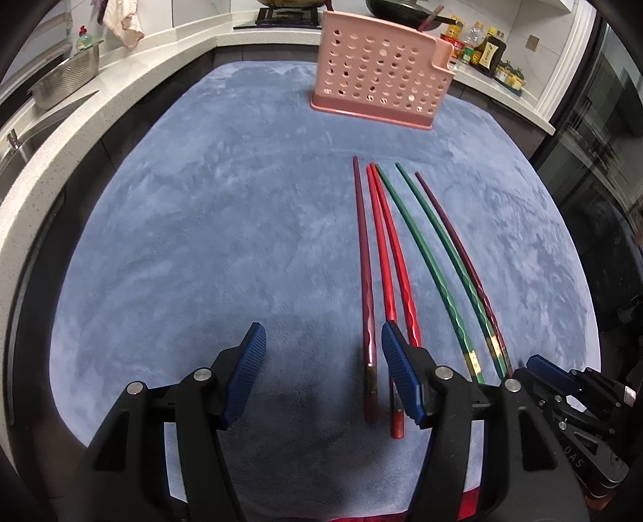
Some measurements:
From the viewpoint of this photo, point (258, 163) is 226 mm away.
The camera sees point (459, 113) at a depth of 389 mm.
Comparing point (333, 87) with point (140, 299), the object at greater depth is point (333, 87).
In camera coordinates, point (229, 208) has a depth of 196 mm.
